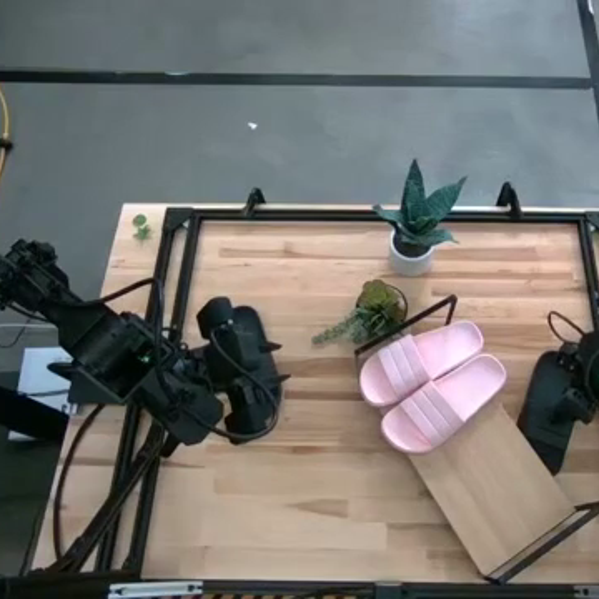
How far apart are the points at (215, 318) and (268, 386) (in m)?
0.114
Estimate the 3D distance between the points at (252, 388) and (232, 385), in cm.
3.4
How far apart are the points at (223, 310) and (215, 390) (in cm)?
10.5
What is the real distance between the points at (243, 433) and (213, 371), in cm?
8.5
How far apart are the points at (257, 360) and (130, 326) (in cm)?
14.5
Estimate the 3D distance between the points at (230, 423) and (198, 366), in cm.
8.8
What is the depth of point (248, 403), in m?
0.663
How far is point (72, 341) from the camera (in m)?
0.562
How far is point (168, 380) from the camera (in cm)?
57.1
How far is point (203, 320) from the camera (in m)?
0.707
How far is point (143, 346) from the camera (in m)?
0.576
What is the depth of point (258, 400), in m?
0.678
